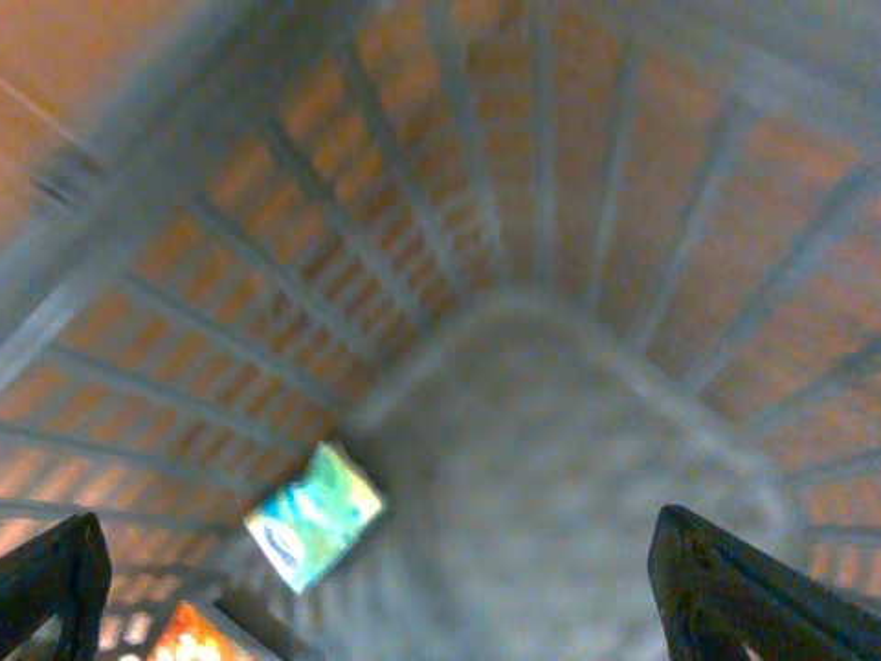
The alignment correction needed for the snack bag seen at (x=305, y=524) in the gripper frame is 0.055 m left and 0.228 m down.
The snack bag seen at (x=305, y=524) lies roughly 0.335 m from the fingertips.
